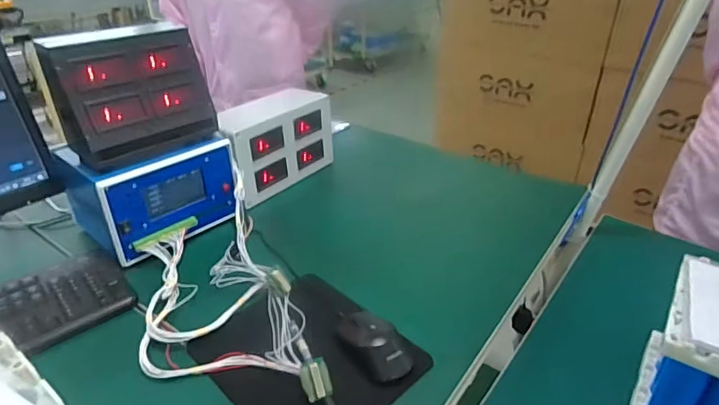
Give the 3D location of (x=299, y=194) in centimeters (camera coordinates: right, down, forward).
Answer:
(-11.9, -1.6, 94.4)

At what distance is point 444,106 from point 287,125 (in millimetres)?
1413

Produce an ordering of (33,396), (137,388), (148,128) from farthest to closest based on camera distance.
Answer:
(148,128)
(137,388)
(33,396)

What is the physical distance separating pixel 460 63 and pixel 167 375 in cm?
177.9

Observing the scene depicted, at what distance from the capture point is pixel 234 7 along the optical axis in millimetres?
1267

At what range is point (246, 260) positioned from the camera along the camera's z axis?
702mm

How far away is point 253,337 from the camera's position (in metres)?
0.586

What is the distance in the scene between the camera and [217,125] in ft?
2.509

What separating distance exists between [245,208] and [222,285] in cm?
19.9

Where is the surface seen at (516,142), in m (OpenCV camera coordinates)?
(0.653, -0.251, 1.965)

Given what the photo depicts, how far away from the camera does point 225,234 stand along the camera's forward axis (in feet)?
2.526

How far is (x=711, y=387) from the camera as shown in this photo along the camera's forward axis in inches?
18.49

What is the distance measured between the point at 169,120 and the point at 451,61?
1560 millimetres

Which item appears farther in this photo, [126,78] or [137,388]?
[126,78]

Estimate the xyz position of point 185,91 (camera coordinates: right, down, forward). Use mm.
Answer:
(-258, -165, 717)

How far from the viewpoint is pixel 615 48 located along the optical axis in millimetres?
1571

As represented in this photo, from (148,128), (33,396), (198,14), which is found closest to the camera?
(33,396)

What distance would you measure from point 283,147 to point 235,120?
0.387 feet

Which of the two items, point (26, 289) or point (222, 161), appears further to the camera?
point (222, 161)

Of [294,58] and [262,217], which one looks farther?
[294,58]

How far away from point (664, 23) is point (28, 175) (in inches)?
37.63

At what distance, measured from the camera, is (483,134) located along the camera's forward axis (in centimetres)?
206.1

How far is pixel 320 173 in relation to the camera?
983 millimetres
